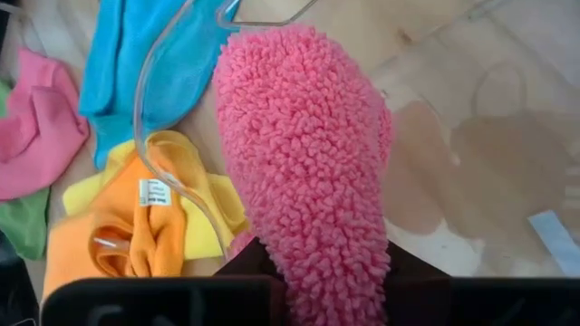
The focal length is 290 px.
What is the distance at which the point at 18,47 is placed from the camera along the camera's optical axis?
0.477 meters

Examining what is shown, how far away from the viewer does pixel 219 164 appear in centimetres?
24.2

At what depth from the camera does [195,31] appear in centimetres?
24.3

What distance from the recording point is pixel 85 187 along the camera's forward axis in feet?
1.137

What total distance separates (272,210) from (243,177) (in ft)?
0.042

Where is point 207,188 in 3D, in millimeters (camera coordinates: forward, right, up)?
(223, -61, -18)

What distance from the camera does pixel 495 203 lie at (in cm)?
14.3

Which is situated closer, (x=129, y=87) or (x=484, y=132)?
(x=484, y=132)

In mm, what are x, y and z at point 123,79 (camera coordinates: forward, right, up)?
(266, -149, 78)

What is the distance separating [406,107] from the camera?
0.164 metres

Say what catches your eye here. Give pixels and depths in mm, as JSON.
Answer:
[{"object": "pink fuzzy cloth", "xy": [304, 146], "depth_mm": 70}, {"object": "blue towel", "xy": [149, 63], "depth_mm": 260}]

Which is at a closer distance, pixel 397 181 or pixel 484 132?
pixel 484 132

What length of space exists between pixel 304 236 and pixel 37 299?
0.656m

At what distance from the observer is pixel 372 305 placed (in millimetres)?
61

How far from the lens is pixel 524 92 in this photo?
0.135m

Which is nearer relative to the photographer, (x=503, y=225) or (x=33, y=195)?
(x=503, y=225)

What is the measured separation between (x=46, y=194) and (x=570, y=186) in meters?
0.572

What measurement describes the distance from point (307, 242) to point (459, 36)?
145mm
